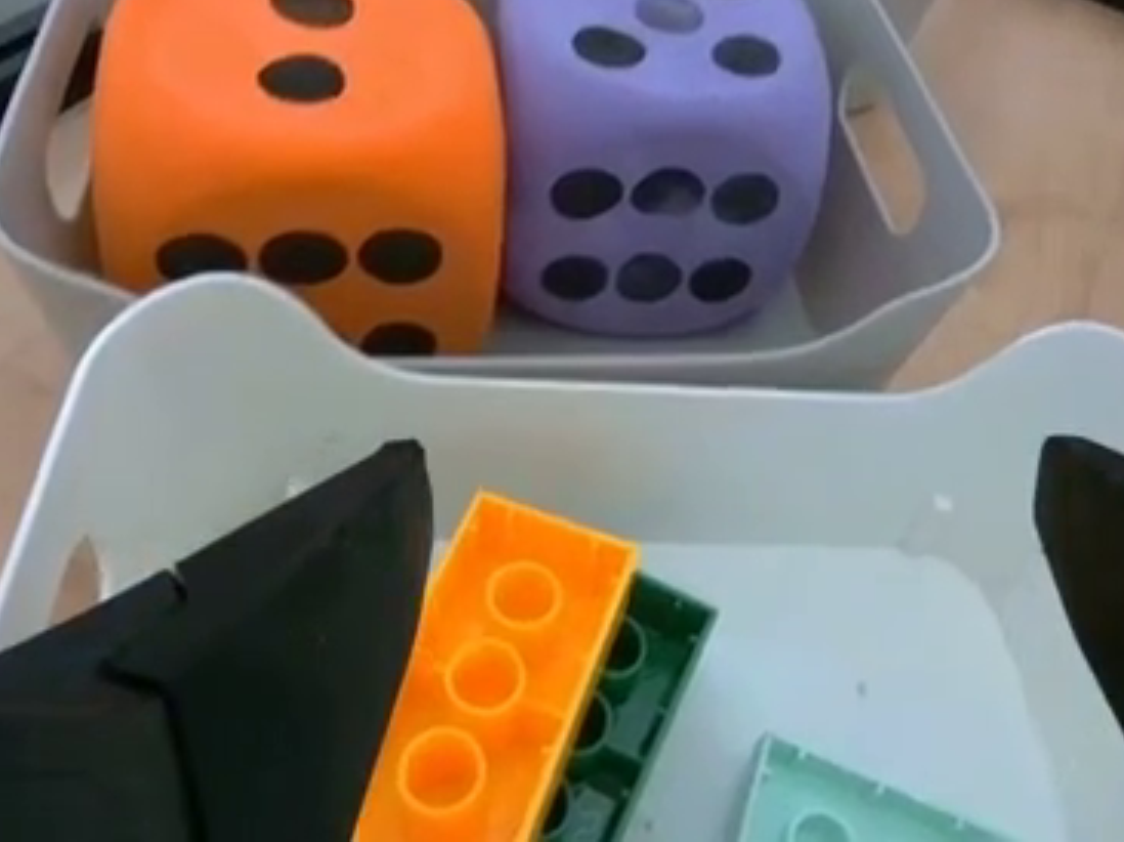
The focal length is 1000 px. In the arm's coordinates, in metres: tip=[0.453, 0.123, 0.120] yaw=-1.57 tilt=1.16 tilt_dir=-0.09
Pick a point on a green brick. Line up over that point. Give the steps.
Green brick: pixel (637, 674)
Where the gripper would land: (592, 786)
Offset right in the picture ≈ 0.008 m
Offset up in the picture ≈ 0.020 m
Picture right, in the arm's axes = (cos(yaw), sin(yaw)) = (cos(-1.57), sin(-1.57)) = (0.001, -1.000)
Picture up, in the arm's axes = (-sin(yaw), cos(yaw)) = (1.000, 0.001)
Move = offset right × picture right + offset up × picture up = 0.008 × (0.001, -1.000) + 0.020 × (1.000, 0.001) = (0.020, -0.008) m
New position = tip + move = (0.453, 0.123) + (0.020, -0.008) = (0.473, 0.115) m
Distance to move = √(0.020² + (-0.008)²) = 0.022 m
Lined up before moving (within 0.02 m)? 0.022 ≥ 0.02, so no
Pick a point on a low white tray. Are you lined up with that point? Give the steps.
Low white tray: pixel (569, 397)
Where the gripper would land: (592, 786)
Offset right in the picture ≈ -0.011 m
Offset up in the picture ≈ 0.059 m
Picture right, in the arm's axes = (cos(yaw), sin(yaw)) = (cos(-1.57), sin(-1.57)) = (0.001, -1.000)
Picture up, in the arm's axes = (-sin(yaw), cos(yaw)) = (1.000, 0.001)
Move = offset right × picture right + offset up × picture up = -0.011 × (0.001, -1.000) + 0.059 × (1.000, 0.001) = (0.059, 0.011) m
New position = tip + move = (0.453, 0.123) + (0.059, 0.011) = (0.512, 0.134) m
Distance to move = √(0.059² + 0.011²) = 0.060 m
Lined up (within 0.02 m)? 0.060 ≥ 0.02, so no
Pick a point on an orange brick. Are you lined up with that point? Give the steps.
Orange brick: pixel (492, 653)
Where the gripper would land: (592, 786)
Offset right in the picture ≈ -0.020 m
Offset up in the picture ≈ 0.010 m
Picture right, in the arm's axes = (cos(yaw), sin(yaw)) = (cos(-1.57), sin(-1.57)) = (0.001, -1.000)
Picture up, in the arm's axes = (-sin(yaw), cos(yaw)) = (1.000, 0.001)
Move = offset right × picture right + offset up × picture up = -0.020 × (0.001, -1.000) + 0.010 × (1.000, 0.001) = (0.010, 0.020) m
New position = tip + move = (0.453, 0.123) + (0.010, 0.020) = (0.463, 0.143) m
Distance to move = √(0.010² + 0.020²) = 0.022 m
Lined up (within 0.02 m)? 0.022 ≥ 0.02, so no
